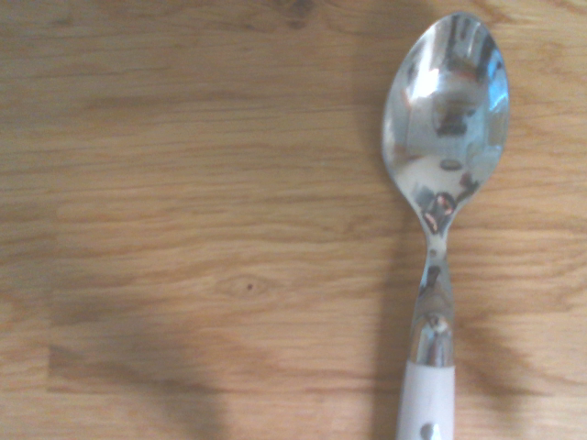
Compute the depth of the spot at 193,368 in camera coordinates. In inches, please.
5.6 inches, roughly.
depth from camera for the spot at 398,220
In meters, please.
0.146 meters, roughly.
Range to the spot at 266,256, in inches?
5.7 inches.
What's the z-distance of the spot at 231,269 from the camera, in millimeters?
Maybe 143 millimeters.
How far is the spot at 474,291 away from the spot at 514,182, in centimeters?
Looks like 3.0 centimeters.
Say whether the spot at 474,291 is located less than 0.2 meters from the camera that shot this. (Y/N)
Y
